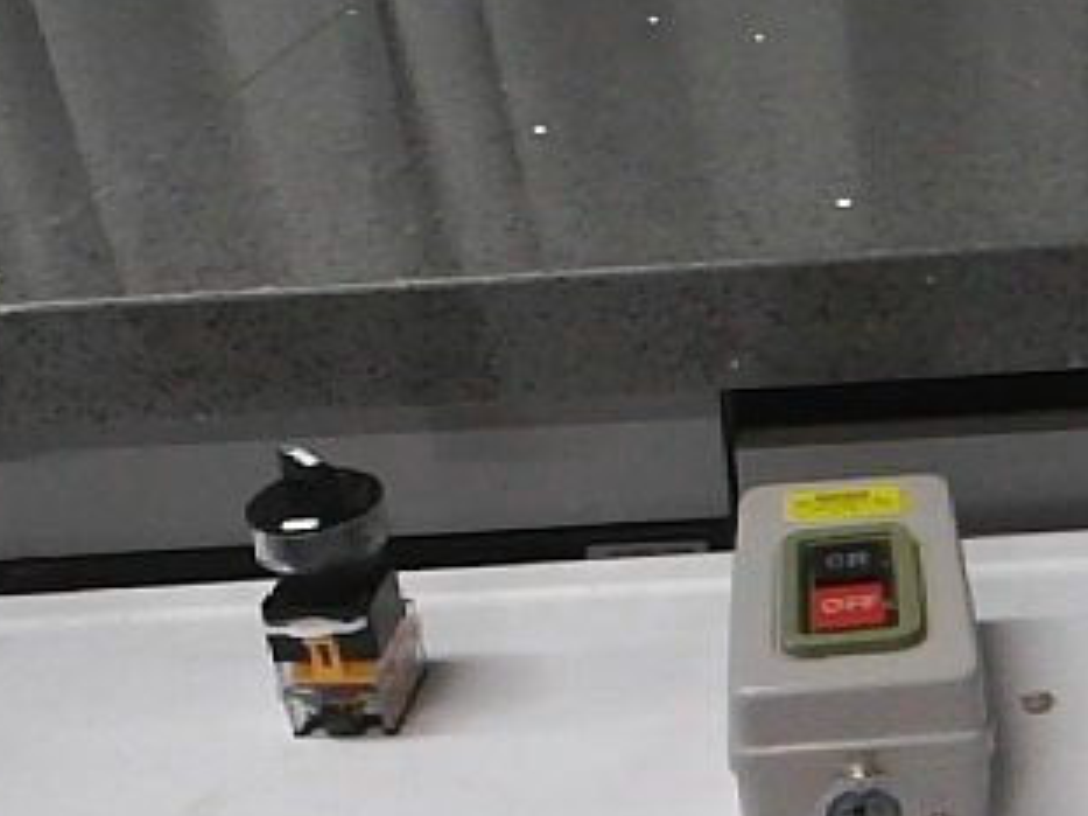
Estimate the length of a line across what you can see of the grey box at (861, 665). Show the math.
Actual size ≈ 5.6 cm
Opposite edges: (728, 672), (983, 660)
Size in the image = √((983 − 728)² + (672 − 660)²) = 255 px
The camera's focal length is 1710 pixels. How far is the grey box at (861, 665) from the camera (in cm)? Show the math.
Depth = focal length × actual size ÷ size in the image = 1710 × 5.6 ÷ 255 = 37.6 cm
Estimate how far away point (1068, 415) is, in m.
0.495
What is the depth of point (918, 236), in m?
0.476
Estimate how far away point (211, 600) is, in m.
0.520
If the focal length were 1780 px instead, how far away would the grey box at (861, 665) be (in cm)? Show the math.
Depth = focal length × actual size ÷ size in the image = 1780 × 5.6 ÷ 255 = 39.1 cm
